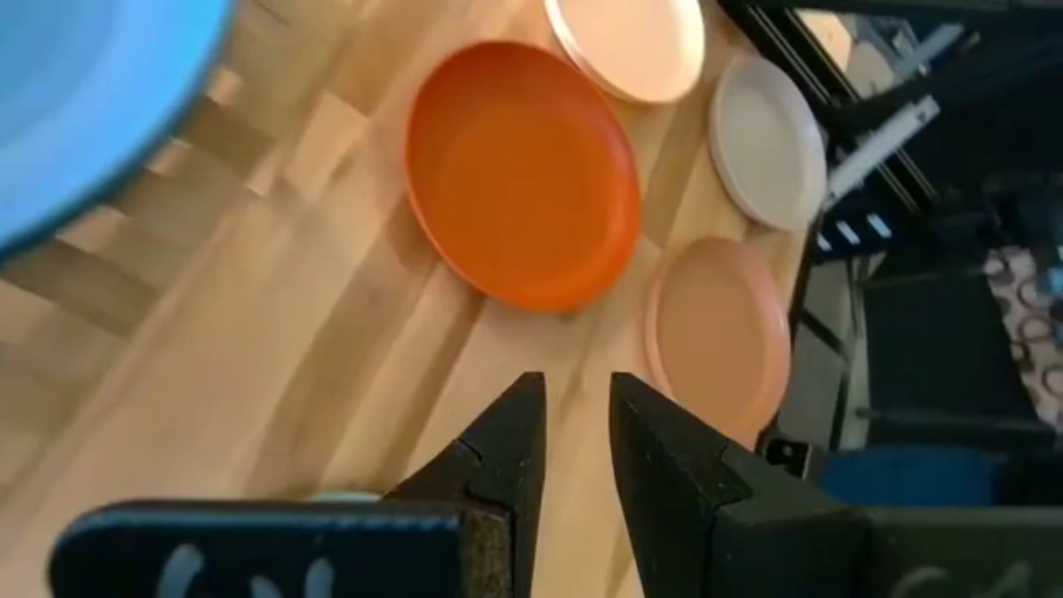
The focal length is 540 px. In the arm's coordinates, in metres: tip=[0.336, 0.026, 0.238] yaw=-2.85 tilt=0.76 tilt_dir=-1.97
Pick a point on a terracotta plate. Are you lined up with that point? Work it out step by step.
Terracotta plate: pixel (524, 175)
Where the gripper would land if lowered vertically: (334, 410)
Error right in the picture ≈ 0.123 m
Error up in the picture ≈ 0.176 m
Picture right, in the arm's axes = (cos(yaw), sin(yaw)) = (cos(-2.85), sin(-2.85)) = (-0.958, -0.287)
Picture up, in the arm's axes = (-sin(yaw), cos(yaw)) = (0.287, -0.958)
Move = error right · picture right + error up · picture up = 0.123 · (-0.958, -0.287) + 0.176 · (0.287, -0.958) = (-0.067, -0.204) m
Goal = tip + move = (0.336, 0.026) + (-0.067, -0.204) = (0.269, -0.178) m
Length of the move = √((-0.067)² + (-0.204)²) = 0.215 m
Lined up (within 0.02 m)? 0.215 ≥ 0.02, so no
